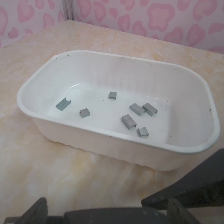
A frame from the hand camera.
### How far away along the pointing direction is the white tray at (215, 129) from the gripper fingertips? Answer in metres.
0.071

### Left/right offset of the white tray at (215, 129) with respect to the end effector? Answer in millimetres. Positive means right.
117

